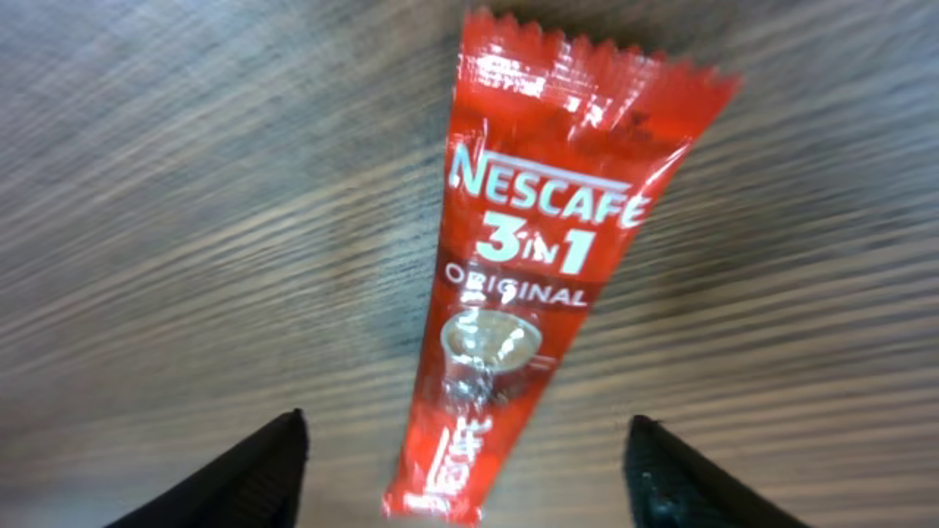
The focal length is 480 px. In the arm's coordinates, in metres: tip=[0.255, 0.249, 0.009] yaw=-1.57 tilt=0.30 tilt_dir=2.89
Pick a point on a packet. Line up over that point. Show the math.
Packet: pixel (581, 116)
Spot straight below the gripper: (468, 392)
Gap right in the picture: about 0.014 m
Gap up in the picture: about 0.061 m
Picture right, in the arm's axes = (cos(yaw), sin(yaw)) = (cos(-1.57), sin(-1.57)) = (0.001, -1.000)
Picture up, in the arm's axes = (-sin(yaw), cos(yaw)) = (1.000, 0.001)
Move = gap right * picture right + gap up * picture up = 0.014 * (0.001, -1.000) + 0.061 * (1.000, 0.001) = (0.061, -0.014) m
Goal = tip + move = (0.255, 0.249) + (0.061, -0.014) = (0.316, 0.235) m
Length of the move = sqrt(0.061^2 + (-0.014)^2) = 0.063 m
Lined up already (within 0.02 m)? 0.063 >= 0.02, so no
